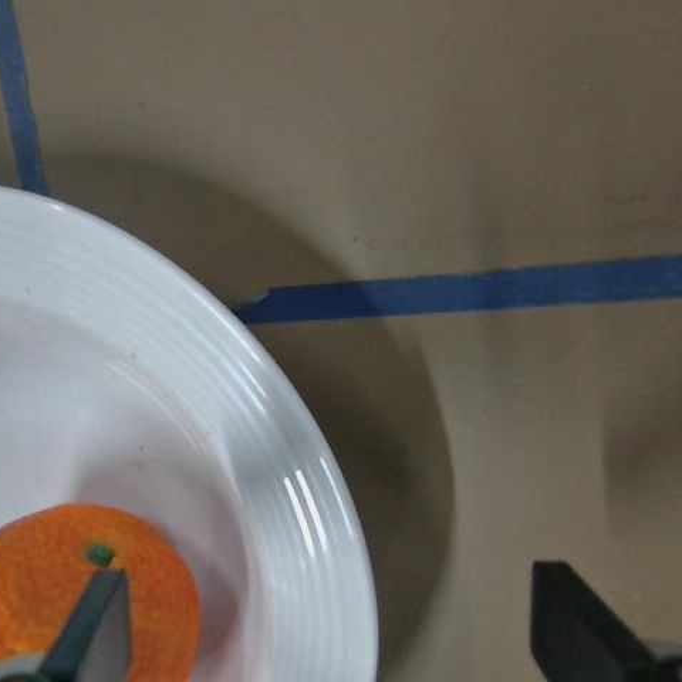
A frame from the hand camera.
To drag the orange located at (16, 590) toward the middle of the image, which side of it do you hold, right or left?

Right

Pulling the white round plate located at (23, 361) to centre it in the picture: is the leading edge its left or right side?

Right

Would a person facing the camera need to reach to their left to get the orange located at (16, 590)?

No

